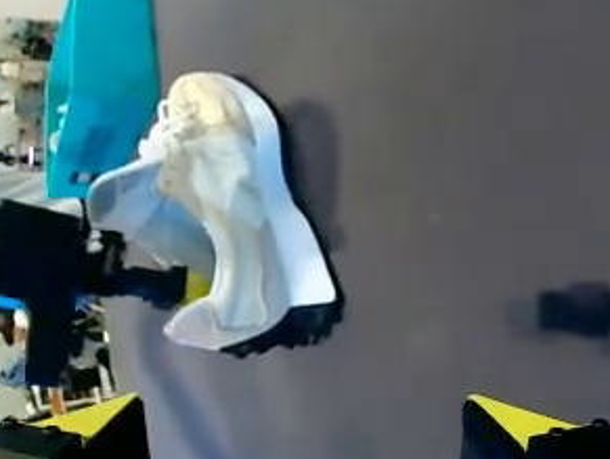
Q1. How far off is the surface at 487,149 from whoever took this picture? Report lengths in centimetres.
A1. Its depth is about 23.0 cm.

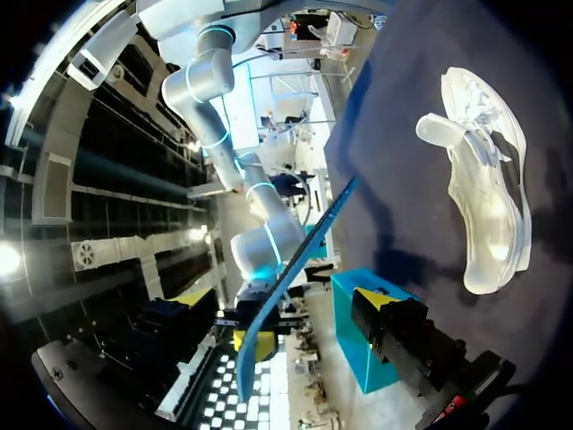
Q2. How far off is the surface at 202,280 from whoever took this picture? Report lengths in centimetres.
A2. Its depth is about 633.8 cm.

